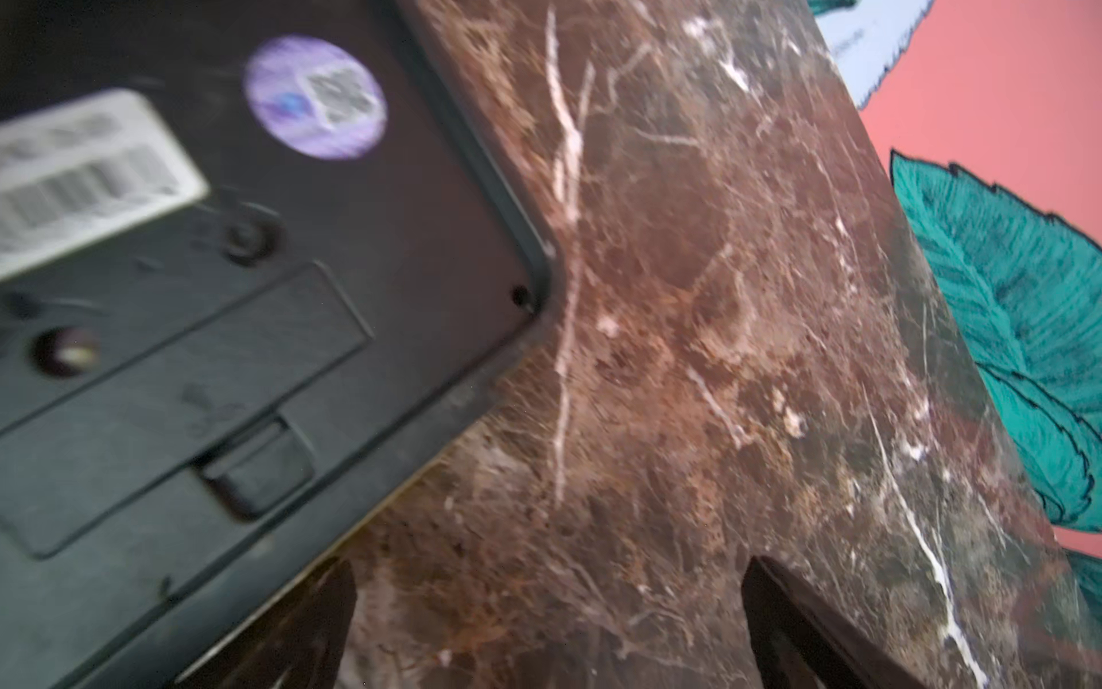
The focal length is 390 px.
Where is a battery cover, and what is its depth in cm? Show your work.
Location: (179, 405)
Edges: (140, 362), (200, 453)
Size in the image = sqrt((200 - 140)^2 + (453 - 362)^2) = 109 px
Actual size: about 1.8 cm
Distance from the camera = focal length * actual size / size in the image = 390 * 1.8 / 109 = 6.4 cm
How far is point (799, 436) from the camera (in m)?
0.184
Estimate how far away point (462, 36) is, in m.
0.132
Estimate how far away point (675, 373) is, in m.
0.156
